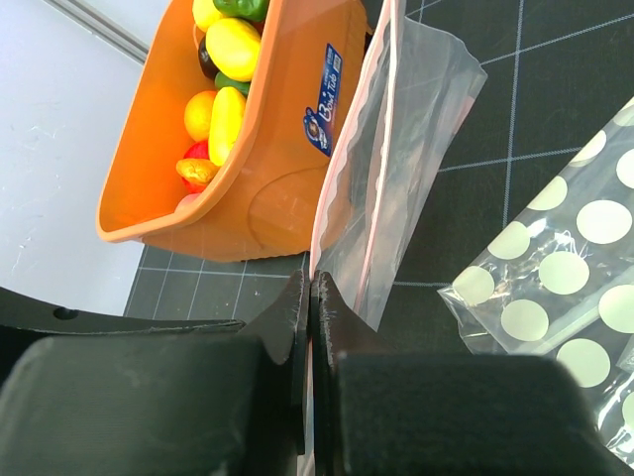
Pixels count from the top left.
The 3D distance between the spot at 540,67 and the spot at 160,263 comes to 24 in.
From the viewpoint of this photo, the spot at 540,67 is 13 in away.
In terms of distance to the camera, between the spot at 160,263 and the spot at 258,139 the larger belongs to the spot at 160,263.
